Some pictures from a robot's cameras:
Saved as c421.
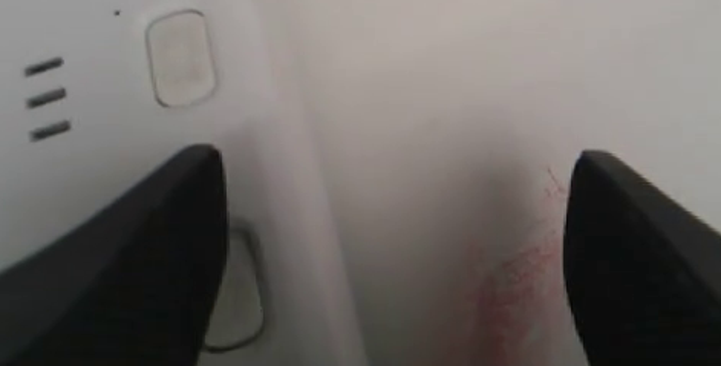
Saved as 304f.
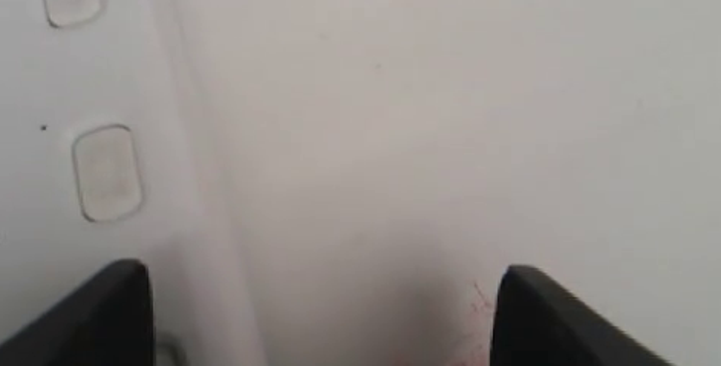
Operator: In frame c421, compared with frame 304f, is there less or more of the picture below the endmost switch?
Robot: more
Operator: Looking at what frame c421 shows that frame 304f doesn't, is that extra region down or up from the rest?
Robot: down
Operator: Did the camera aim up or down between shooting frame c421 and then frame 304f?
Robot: up
